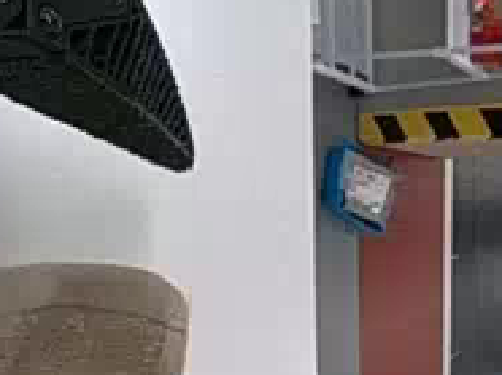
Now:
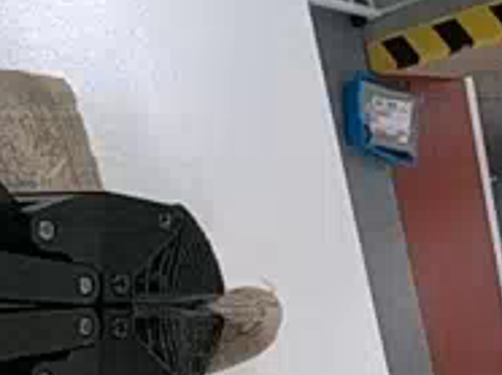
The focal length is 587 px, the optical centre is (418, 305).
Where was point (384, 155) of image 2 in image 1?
[355, 221]
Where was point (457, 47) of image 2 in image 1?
[443, 136]
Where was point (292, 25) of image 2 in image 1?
[296, 190]
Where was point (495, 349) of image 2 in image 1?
out of view
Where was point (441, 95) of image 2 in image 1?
[420, 172]
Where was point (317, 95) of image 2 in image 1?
[305, 250]
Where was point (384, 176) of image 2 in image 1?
[351, 240]
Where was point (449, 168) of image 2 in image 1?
[414, 241]
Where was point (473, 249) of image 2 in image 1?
[423, 321]
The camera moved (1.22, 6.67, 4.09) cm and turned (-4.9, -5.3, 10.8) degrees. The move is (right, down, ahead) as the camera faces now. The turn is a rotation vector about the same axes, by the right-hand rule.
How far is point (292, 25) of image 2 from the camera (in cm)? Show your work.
Match in image 1: (296, 190)
Lens distortion: small
With the camera's turn undone = (296, 190) rotated by (4.9, 5.3, -10.8) degrees = (326, 160)
Shift in y = 160 − 25 = 135 px
Pixels from centre = 160 − 305 = -145 px
Depth = (focal length × move down − pixels from centre × move ahead) / shift = (587 × 6.67 − (-145) × 4.09) / 135 = (3915.29 − (-593.05)) / 135 = 4508.34 / 135 = 33.4 cm
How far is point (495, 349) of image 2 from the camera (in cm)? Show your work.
Match in image 1: out of view, so can't triangulate
Depth ≈ 277.7 cm
